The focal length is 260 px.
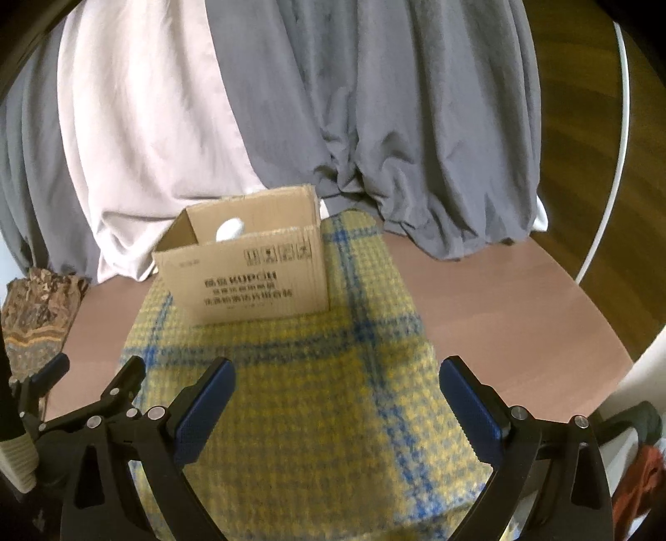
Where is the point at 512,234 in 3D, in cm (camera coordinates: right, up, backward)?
(39.6, 11.7, -46.8)

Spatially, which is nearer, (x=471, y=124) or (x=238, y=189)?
(x=471, y=124)

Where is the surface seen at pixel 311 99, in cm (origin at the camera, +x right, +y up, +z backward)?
(-4.8, 36.2, -40.0)

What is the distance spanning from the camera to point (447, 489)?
0.604 ft

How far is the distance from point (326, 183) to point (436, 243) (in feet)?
0.93

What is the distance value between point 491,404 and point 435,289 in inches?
14.83

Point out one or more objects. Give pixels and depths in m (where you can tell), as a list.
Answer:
- toy (230, 228): 0.304 m
- white curved rail (616, 175)
- bare table (500, 300): 0.389 m
- box (250, 279): 0.326 m

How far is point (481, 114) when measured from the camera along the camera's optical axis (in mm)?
383

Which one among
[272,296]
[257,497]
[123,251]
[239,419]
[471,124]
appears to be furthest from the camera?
[123,251]

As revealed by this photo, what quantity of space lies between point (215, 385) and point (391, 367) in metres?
0.26

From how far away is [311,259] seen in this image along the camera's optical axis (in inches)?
12.46

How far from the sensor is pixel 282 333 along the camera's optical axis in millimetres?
366

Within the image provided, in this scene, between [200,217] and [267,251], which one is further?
[200,217]

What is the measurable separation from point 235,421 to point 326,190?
51.4 centimetres

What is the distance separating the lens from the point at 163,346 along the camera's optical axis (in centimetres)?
35.0

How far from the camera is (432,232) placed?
50.5 cm

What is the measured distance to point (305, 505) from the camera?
7.45 inches

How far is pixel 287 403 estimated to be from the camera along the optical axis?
0.28m
